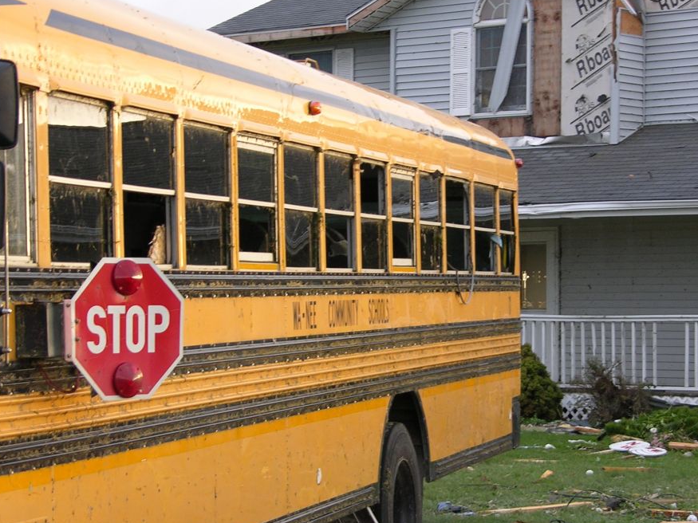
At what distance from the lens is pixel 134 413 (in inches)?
239

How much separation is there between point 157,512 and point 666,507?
752cm

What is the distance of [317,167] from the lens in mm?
8215

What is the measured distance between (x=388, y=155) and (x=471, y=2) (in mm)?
14551

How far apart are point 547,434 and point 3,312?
554 inches

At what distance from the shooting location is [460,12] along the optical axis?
23.5 metres

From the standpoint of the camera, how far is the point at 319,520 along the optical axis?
26.3 feet

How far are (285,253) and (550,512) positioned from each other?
572cm

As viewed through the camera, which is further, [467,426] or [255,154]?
[467,426]

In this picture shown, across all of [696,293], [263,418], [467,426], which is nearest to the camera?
[263,418]

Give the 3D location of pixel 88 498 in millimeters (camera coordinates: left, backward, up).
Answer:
(1014, -5719, -923)

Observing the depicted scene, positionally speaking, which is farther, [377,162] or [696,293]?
[696,293]

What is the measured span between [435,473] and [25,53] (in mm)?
5343

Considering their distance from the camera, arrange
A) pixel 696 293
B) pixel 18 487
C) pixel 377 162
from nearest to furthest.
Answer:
pixel 18 487 < pixel 377 162 < pixel 696 293

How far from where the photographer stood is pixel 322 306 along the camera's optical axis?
26.9 feet

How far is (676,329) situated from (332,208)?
1374 cm

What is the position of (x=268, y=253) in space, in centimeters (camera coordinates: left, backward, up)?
(41, -752, 4)

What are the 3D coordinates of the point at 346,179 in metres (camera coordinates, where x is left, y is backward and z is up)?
(0.01, -8.62, 0.48)

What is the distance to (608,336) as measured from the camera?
21601 mm

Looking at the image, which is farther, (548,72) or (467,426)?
(548,72)

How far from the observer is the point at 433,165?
10246 millimetres

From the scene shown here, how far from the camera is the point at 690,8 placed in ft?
73.1

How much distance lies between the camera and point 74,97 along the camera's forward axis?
5.84 meters
